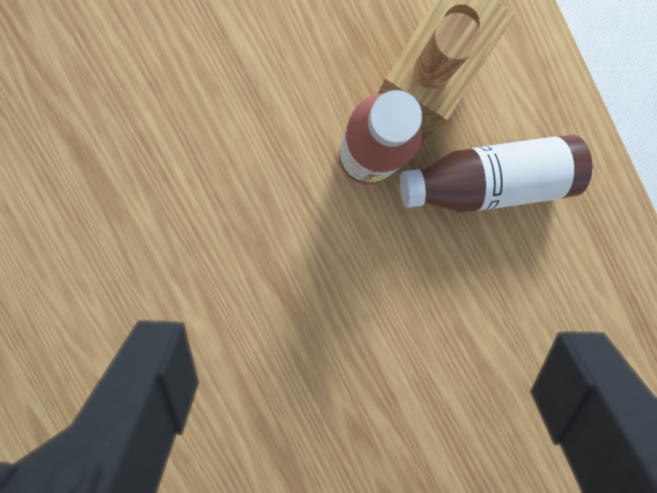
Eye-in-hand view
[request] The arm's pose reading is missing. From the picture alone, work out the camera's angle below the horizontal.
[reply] ~87 deg
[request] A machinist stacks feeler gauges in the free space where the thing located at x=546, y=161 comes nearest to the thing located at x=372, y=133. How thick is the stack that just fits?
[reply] ~0.5 cm
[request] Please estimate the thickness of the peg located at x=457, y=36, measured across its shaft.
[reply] ~2.6 cm
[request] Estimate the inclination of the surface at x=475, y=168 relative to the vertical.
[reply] ~74 deg
